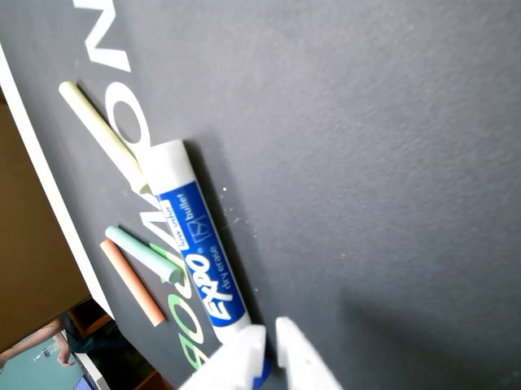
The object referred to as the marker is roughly 8.3 centimetres long.
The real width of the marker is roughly 1.6 centimetres.
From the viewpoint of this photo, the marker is 11.4 centimetres away.
